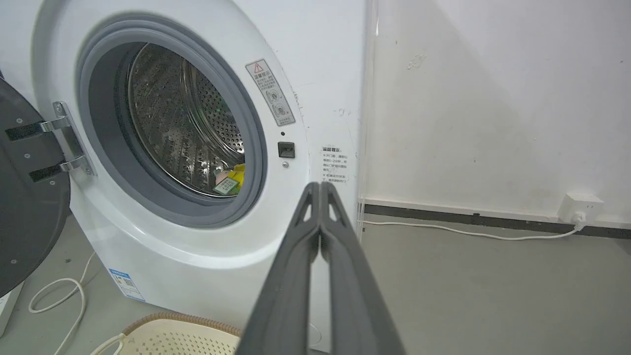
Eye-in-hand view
### How much farther from the viewer is the socket located at column 583, row 204 than the spot at pixel column 276, row 207 in cm? Just the number.
33.2

### Where along the depth axis is the spot at pixel column 192, row 340, counting from the camera in cm? Just the number.
46.5

### How far into the scene is the spot at pixel column 295, row 147, counting from the camera in cm? Just the number.
31.6

### Quick one: the spot at pixel column 57, row 229 or the spot at pixel column 72, row 267, which is farther out from the camera?
spot at pixel column 72, row 267

### From where this photo was taken, how far away is the spot at pixel column 389, row 245 in cm? Just the number.
79.1

### Estimate depth: the spot at pixel column 430, row 163. Use cm. Just the number.
79.2

### Based on this photo, what's the distance between the spot at pixel column 276, row 207 and the spot at pixel column 430, row 163 in cm? Just the number.
61.5

